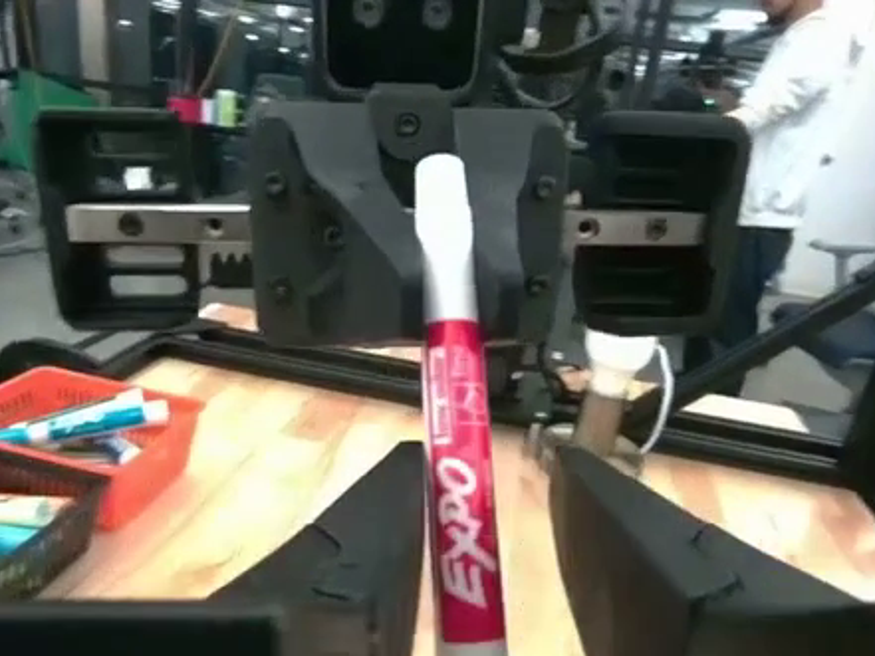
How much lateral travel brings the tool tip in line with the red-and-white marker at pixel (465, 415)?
0.2 inches left.
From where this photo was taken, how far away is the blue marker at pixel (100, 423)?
Roughly 18.5 inches.
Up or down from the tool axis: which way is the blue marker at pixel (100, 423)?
Down.
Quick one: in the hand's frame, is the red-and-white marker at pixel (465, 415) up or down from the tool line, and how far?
0.5 inches up.
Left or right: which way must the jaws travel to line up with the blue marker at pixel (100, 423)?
Left.
